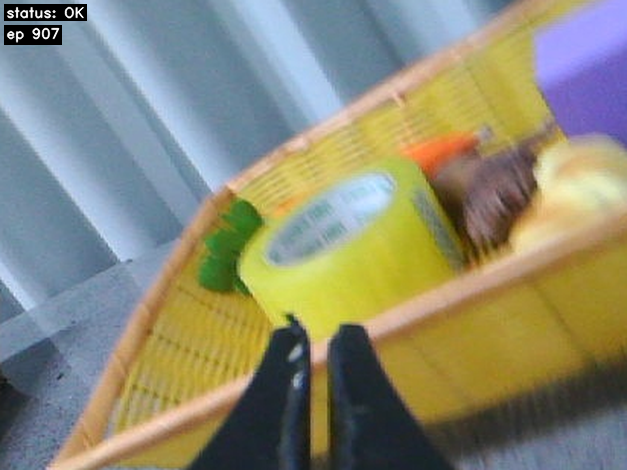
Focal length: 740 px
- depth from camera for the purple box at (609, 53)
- Its depth is about 33.7 centimeters.
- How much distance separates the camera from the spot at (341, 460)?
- Somewhere near 8.0 centimeters.
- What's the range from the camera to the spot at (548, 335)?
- The depth is 25.6 centimeters.
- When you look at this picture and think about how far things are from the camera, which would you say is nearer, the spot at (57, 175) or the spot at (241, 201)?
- the spot at (241, 201)
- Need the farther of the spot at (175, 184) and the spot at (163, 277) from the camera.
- The spot at (175, 184) is more distant.
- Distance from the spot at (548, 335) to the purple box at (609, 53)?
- Close to 15.2 centimeters.
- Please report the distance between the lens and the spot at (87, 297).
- Roughly 73.8 centimeters.
